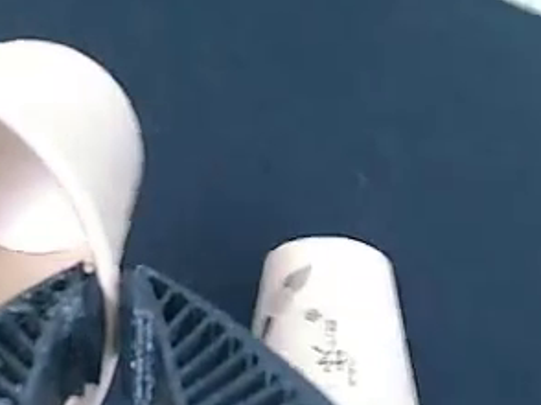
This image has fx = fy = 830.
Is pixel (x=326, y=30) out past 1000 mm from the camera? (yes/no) No
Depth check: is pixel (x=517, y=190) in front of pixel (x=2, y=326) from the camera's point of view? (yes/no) No
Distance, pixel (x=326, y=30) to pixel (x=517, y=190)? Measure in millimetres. 139 mm
